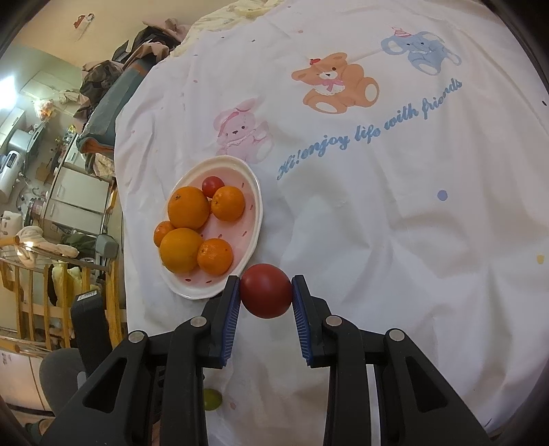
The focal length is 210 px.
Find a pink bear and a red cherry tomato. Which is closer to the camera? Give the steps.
Pink bear: at (241, 140), depth ≈ 29.1 cm
Red cherry tomato: at (266, 288), depth ≈ 11.1 cm
Comparison: 11.1 < 29.1
Answer: red cherry tomato
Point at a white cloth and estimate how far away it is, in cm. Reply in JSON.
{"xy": [418, 228], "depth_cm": 15.1}
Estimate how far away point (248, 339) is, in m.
0.21
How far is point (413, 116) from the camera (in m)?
0.16
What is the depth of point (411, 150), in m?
0.16
